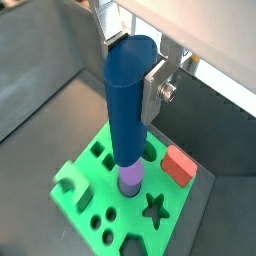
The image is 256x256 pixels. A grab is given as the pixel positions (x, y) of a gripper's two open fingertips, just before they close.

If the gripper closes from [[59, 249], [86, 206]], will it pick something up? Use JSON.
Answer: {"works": false, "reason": "finger_hits_object"}

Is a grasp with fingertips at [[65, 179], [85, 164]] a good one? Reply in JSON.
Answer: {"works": false, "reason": "finger_hits_object"}

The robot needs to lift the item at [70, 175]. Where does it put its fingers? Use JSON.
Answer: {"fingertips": [[70, 213], [78, 165]]}

